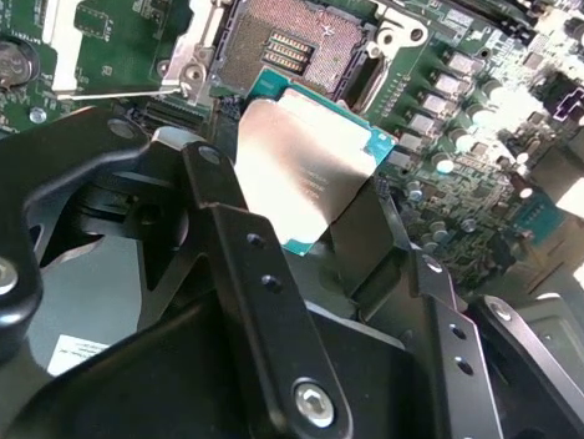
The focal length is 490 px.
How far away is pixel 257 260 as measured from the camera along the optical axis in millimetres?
82

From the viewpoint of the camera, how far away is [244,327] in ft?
0.229

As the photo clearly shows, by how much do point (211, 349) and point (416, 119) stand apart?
0.184 m

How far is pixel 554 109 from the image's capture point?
22.3cm

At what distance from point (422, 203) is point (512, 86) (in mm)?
73

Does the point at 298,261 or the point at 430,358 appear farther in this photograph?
the point at 298,261

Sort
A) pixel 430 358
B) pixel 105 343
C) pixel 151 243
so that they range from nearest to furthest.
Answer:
pixel 430 358 < pixel 151 243 < pixel 105 343

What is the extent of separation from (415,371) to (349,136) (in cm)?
7.8

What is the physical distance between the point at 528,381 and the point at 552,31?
171 mm

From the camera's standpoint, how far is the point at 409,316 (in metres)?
0.103

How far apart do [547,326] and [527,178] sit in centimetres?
7.2

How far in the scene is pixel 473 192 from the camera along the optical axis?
0.263 m

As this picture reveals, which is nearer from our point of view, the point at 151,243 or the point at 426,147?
the point at 151,243

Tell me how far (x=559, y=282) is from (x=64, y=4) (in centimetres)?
25.0

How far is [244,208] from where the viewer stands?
0.098m

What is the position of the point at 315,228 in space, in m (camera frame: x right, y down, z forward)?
(0.007, 0.003, 0.157)

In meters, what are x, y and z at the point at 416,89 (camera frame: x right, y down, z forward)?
(0.057, -0.060, 0.227)

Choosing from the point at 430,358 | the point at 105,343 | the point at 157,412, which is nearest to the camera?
the point at 157,412

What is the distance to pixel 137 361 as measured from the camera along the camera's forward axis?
0.208 feet

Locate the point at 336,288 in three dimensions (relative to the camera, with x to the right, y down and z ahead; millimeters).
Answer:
(23, 36, 265)

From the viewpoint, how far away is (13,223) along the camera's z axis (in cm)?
6.9

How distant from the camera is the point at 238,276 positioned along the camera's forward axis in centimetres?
7.6

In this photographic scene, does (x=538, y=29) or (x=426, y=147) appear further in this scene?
(x=426, y=147)
